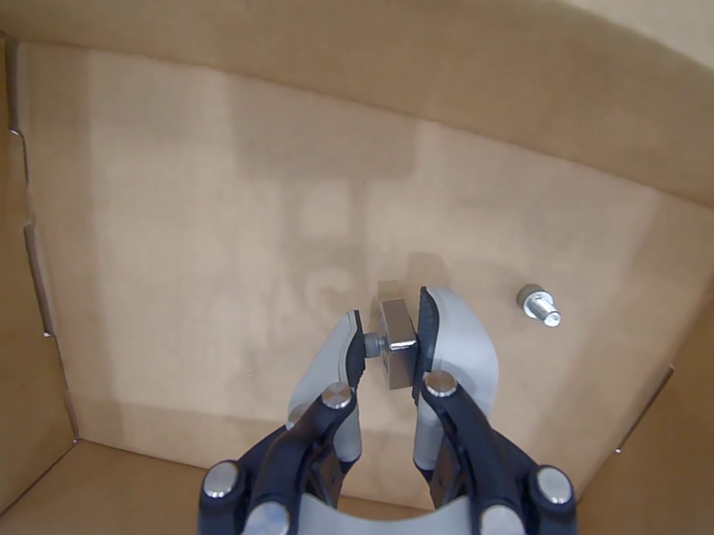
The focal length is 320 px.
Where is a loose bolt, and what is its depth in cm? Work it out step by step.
Position in the image: (538, 305)
Opposite edges: (520, 291), (559, 320)
Size in pixels = √((559 - 520)² + (320 - 291)²) = 49 px
True size ≈ 2.0 cm
Distance = focal length × true size / size in pixels = 320 × 2.0 / 49 = 13.1 cm
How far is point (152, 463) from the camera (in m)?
0.171
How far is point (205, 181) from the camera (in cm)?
11.8
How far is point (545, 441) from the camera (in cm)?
16.9
